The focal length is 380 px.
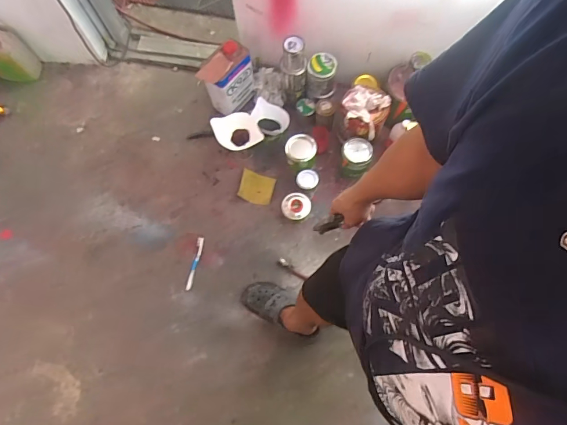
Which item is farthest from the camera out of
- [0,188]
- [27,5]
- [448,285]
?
[0,188]

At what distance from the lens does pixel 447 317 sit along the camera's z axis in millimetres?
266

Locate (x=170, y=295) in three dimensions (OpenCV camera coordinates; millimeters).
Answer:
(-390, 285, 1328)

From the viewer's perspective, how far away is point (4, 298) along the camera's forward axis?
4.366ft

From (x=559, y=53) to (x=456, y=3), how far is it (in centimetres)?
130.7

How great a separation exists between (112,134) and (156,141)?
0.593 feet

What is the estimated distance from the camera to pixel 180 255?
54.40 inches

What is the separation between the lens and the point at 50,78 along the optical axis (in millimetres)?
1601

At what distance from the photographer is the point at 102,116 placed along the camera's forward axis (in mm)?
1570

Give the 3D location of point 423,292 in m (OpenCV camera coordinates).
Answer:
(0.109, 0.063, 0.294)

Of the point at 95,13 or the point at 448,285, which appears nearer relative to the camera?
the point at 448,285

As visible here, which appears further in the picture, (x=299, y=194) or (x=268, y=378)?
(x=299, y=194)

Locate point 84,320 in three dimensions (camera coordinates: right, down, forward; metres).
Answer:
(-0.683, 0.371, 1.329)

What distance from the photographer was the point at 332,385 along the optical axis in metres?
1.20

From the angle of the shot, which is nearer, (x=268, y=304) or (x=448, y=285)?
(x=448, y=285)

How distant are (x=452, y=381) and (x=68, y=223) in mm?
1485

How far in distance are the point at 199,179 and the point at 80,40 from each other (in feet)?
2.30

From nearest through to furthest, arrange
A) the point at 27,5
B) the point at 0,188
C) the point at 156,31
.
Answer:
the point at 27,5, the point at 0,188, the point at 156,31

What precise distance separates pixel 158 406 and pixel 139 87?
1239mm

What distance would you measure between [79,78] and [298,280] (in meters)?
1.26

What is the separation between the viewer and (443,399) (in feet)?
0.97

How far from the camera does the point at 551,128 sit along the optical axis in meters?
0.19

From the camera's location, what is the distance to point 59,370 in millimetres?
1281
